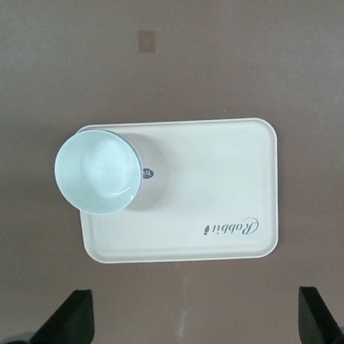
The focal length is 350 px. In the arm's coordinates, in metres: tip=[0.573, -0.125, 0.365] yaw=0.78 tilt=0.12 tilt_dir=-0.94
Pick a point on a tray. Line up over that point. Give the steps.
Tray: at (198, 187)
Where the gripper would land: (217, 153)
Gap right in the image ≈ -0.030 m
Gap up in the image ≈ -0.053 m
Image right, in the arm's axes = (cos(yaw), sin(yaw)) = (cos(0.78), sin(0.78)) = (0.711, 0.703)
Image up, in the arm's axes = (-sin(yaw), cos(yaw)) = (-0.703, 0.711)
Move = gap right × image right + gap up × image up = -0.030 × (0.711, 0.703) + (-0.053) × (-0.703, 0.711) = (0.016, -0.059) m
New position = tip + move = (0.573, -0.125) + (0.016, -0.059) = (0.589, -0.184) m
Distance to move = √(0.016² + (-0.059)²) = 0.061 m
Lined up before moving (within 0.02 m)? 0.061 ≥ 0.02, so no
